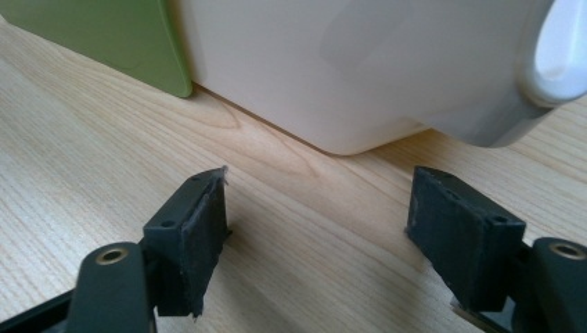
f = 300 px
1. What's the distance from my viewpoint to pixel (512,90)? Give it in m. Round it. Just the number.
0.07
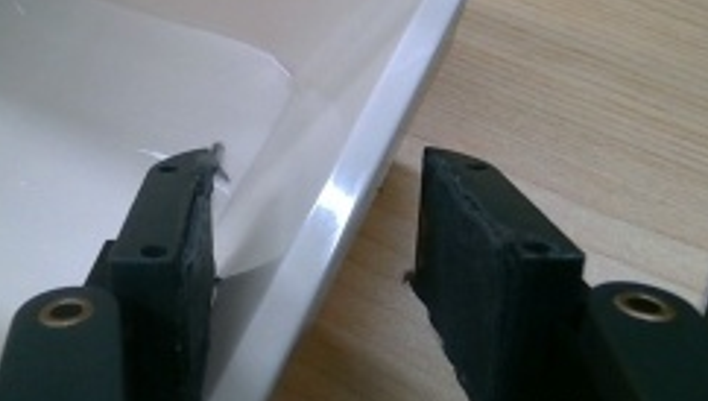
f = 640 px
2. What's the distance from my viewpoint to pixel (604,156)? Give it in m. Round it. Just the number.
0.17
